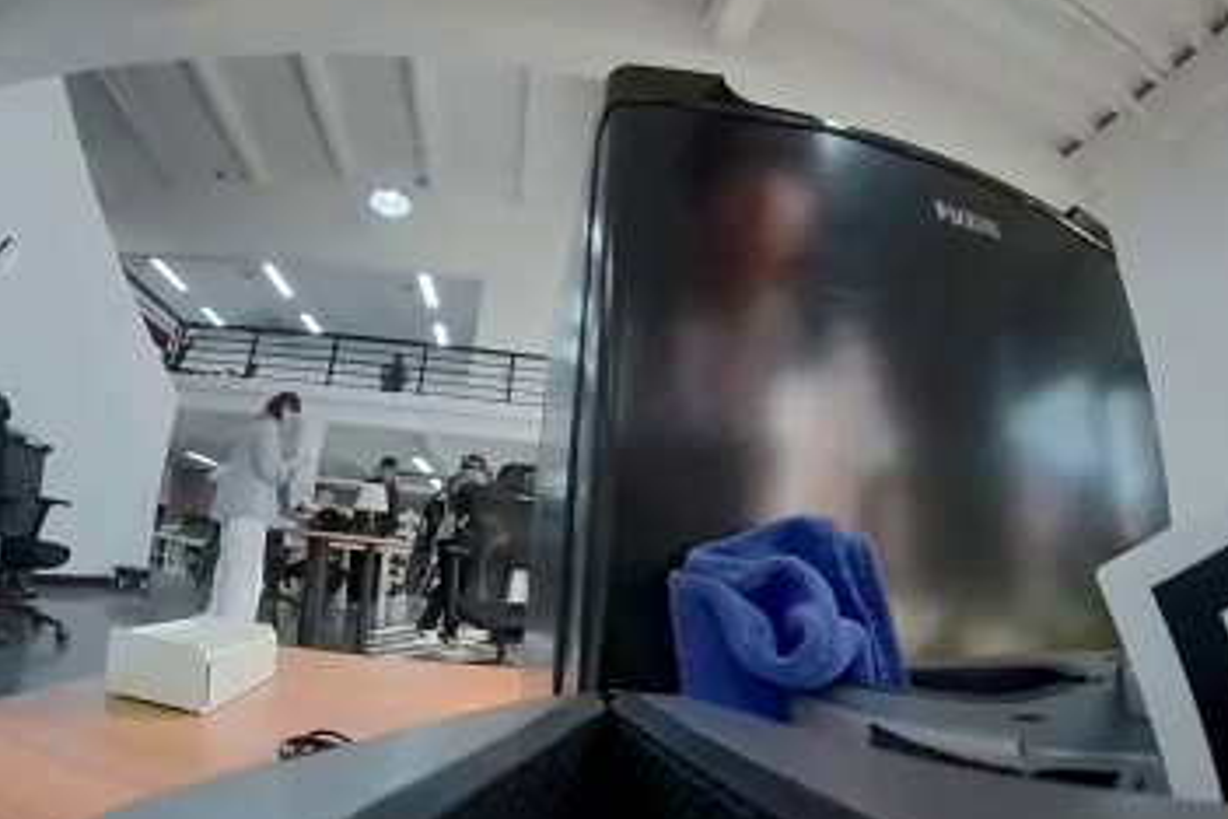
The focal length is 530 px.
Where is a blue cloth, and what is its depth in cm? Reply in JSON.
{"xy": [774, 607], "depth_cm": 15.7}
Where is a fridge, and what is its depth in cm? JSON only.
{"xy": [806, 313], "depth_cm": 23.0}
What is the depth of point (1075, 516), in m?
0.238
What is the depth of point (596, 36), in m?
1.538
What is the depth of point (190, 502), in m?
5.864
